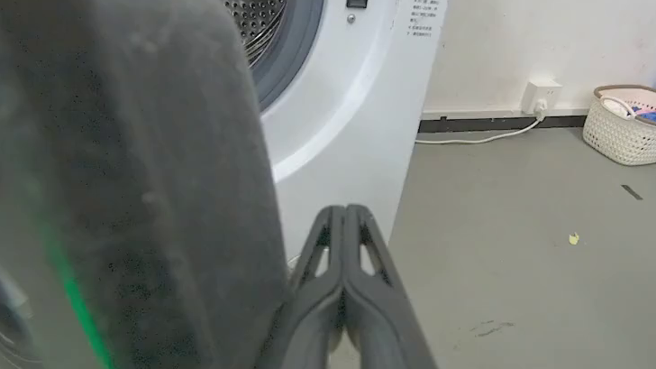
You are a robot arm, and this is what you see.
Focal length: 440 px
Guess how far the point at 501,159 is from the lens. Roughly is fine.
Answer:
The depth is 114 cm.
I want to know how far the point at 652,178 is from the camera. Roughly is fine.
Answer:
114 cm or so.
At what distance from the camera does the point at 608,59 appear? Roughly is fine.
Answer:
121 cm from the camera.
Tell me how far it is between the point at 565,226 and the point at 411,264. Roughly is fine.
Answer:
Somewhere around 40 cm.
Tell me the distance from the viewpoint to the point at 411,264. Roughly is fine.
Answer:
About 81 cm.
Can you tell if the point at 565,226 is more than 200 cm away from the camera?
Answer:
no
